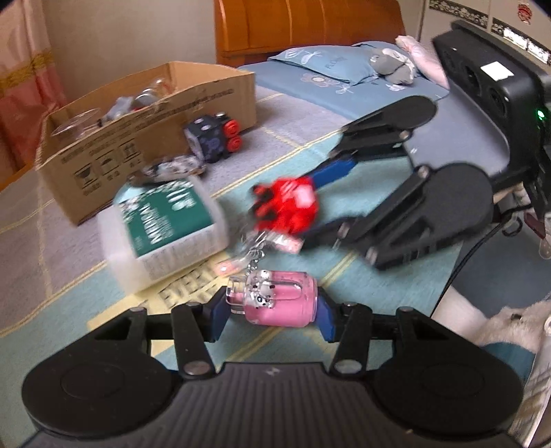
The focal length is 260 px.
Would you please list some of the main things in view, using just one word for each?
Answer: Bed, box, pillow, curtain
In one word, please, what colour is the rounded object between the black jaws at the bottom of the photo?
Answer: Pink
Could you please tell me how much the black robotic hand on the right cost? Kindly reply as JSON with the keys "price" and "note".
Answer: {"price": null, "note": "The photo doesn't show what the robotic hand cost."}
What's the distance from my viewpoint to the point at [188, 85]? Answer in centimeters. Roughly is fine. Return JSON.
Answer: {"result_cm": 37}
